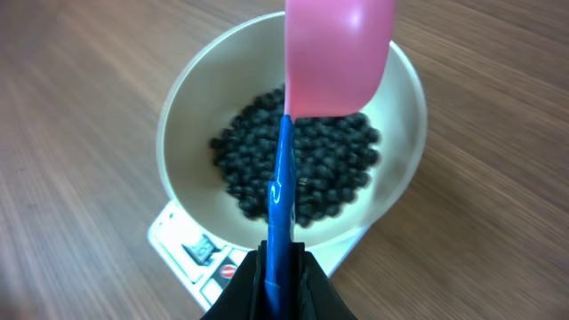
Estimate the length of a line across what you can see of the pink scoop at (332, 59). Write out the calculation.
Real size ~ 3.7 cm
Endpoints: (286, 59), (384, 60)
Size in the image = sqrt((384 - 286)**2 + (60 - 59)**2) = 98 px
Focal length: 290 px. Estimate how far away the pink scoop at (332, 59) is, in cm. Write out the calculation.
Depth = focal length * real size / size in the image = 290 * 3.7 / 98 = 10.9 cm
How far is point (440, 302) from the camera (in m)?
0.211
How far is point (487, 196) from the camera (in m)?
0.226
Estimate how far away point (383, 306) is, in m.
0.219
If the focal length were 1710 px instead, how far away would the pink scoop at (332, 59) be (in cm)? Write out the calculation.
Depth = focal length * real size / size in the image = 1710 * 3.7 / 98 = 64.6 cm
